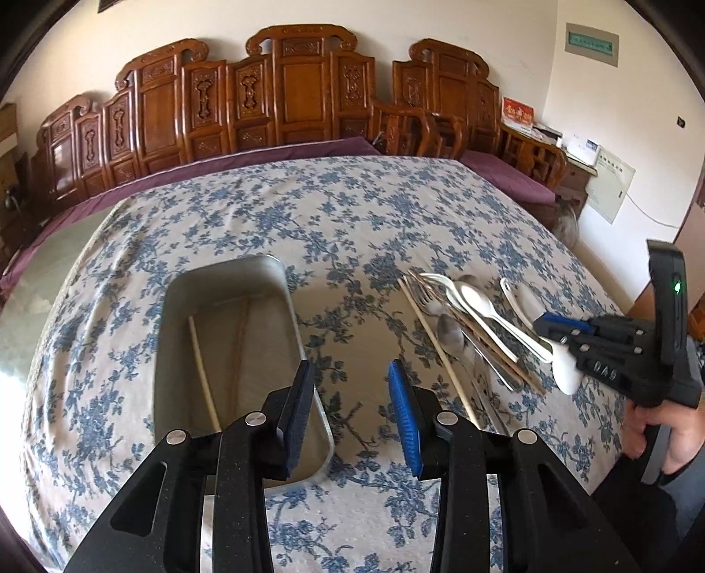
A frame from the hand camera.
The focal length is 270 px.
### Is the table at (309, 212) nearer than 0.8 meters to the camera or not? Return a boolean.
true

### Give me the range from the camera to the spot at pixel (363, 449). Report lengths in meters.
Somewhere near 0.190 meters.

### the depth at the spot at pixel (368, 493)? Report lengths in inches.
The spot at pixel (368, 493) sits about 6.5 inches away.

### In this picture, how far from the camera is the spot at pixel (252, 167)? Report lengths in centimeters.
That's 57.3 centimeters.

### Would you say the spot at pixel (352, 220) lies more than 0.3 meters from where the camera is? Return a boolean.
true

